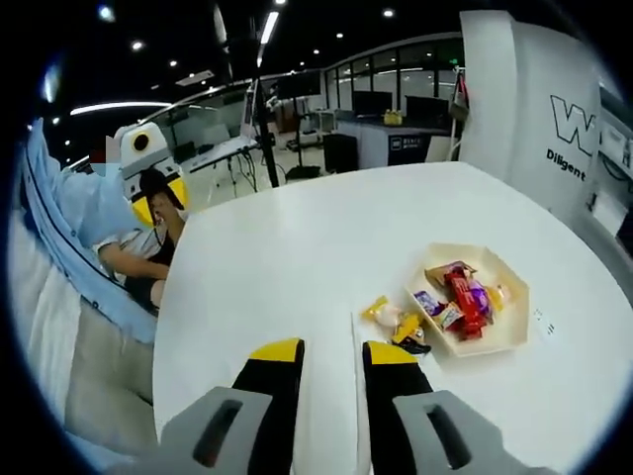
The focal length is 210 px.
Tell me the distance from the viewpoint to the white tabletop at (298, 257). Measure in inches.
14.4 in
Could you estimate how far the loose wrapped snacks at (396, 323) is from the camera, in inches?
9.2 in
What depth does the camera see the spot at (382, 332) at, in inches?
9.6 in
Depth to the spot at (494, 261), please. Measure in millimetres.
280 mm
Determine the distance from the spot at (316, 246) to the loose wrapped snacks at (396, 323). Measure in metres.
0.205 m
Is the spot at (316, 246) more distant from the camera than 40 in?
no
